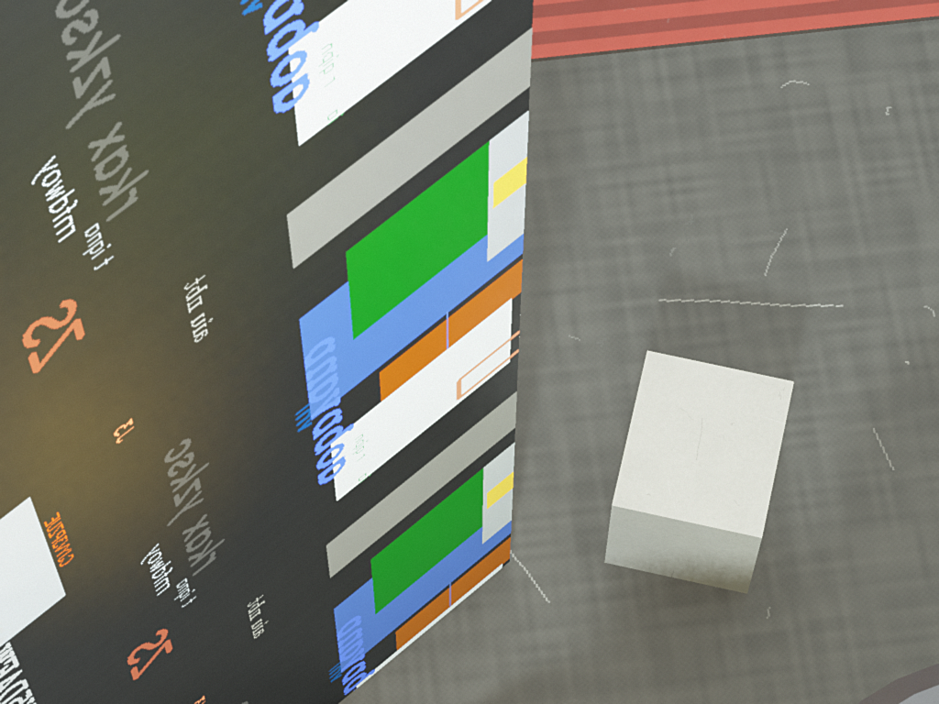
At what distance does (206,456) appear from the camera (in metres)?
0.399

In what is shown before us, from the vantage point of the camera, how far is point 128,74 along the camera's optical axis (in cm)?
30.5

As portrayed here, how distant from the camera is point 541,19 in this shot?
1572 millimetres

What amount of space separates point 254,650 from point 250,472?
6.9 cm

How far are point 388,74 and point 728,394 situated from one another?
19.3cm

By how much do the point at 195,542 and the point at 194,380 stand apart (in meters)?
0.050

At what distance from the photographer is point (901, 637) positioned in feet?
1.777

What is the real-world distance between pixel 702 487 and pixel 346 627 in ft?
0.229

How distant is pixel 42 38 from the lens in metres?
0.287

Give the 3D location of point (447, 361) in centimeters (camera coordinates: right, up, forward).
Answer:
(-0.3, -0.1, 44.1)

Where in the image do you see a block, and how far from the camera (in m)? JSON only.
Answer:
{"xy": [698, 471], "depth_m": 0.524}

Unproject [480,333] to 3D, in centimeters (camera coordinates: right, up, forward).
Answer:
(0.2, 0.3, 44.2)

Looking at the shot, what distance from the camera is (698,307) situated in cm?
57.0

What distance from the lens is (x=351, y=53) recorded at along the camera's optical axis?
339 millimetres

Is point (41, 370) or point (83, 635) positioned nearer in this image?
point (41, 370)

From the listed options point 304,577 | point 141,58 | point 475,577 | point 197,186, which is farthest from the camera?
point 475,577

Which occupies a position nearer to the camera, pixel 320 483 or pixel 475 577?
pixel 320 483

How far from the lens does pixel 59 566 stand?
390 millimetres
